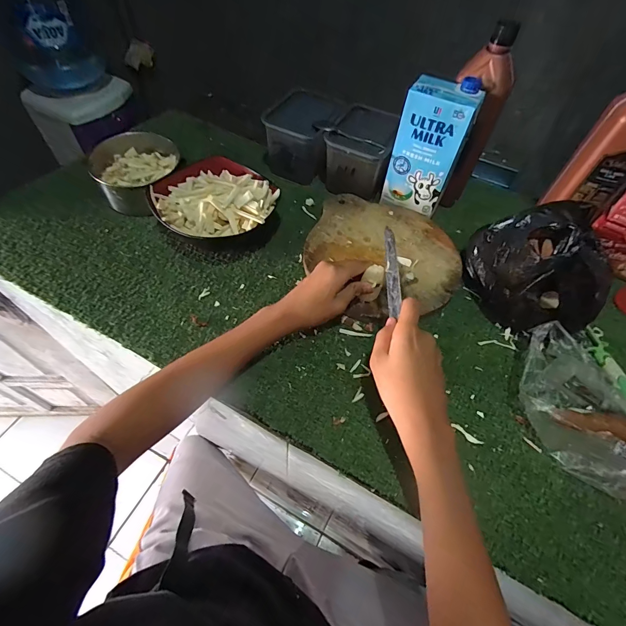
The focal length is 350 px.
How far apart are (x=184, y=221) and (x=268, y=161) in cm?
25.8

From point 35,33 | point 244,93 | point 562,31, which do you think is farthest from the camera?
point 244,93

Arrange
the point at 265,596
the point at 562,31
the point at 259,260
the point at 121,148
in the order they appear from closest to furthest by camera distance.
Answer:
1. the point at 265,596
2. the point at 259,260
3. the point at 121,148
4. the point at 562,31

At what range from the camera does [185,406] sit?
378 mm

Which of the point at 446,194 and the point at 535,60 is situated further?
the point at 535,60

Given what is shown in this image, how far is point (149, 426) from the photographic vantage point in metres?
0.352

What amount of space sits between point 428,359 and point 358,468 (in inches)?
5.61

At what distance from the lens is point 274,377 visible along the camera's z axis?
0.440m

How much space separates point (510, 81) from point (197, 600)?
76.2 cm

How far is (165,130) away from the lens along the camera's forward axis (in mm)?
721

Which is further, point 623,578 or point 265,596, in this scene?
point 265,596

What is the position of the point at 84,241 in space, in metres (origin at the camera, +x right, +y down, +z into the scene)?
(-0.359, -0.112, 0.546)

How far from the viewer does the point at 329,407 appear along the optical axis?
423 millimetres

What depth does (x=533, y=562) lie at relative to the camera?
35.1 centimetres

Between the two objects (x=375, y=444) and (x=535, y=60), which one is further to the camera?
(x=535, y=60)

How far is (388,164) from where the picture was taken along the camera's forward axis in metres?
0.592

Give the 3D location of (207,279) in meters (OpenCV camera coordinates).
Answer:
(-0.158, -0.051, 0.525)

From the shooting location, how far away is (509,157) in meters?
1.570

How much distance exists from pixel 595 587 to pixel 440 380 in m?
0.241

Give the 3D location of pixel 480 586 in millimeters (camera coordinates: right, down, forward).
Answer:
(134, 220, 287)

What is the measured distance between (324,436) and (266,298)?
8.40 inches

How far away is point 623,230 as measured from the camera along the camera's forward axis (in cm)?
54.9

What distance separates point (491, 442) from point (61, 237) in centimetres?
67.3
